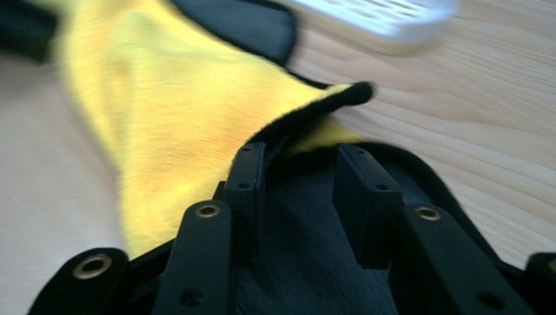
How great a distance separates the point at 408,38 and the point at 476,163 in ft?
0.301

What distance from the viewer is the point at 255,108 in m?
0.141

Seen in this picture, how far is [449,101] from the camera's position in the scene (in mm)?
173

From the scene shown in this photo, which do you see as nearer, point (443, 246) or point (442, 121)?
point (443, 246)

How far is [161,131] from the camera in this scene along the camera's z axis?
13.4cm

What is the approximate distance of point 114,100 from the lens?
161mm

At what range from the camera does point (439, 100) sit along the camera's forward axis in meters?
0.174

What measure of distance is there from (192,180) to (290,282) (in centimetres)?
5.4

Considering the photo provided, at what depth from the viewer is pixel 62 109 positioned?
0.185 metres

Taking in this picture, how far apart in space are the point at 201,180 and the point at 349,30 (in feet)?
0.517

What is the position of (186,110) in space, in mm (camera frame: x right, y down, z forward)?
(-45, -23, 142)

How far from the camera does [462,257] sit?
54 millimetres

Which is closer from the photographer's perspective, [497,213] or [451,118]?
[497,213]

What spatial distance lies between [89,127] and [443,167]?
0.206 m

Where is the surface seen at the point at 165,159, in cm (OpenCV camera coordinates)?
(-4.8, 0.1, 12.1)

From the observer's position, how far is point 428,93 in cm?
17.7

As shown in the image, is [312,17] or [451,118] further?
[312,17]

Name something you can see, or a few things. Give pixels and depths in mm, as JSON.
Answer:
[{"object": "cloth", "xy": [302, 261], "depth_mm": 102}]
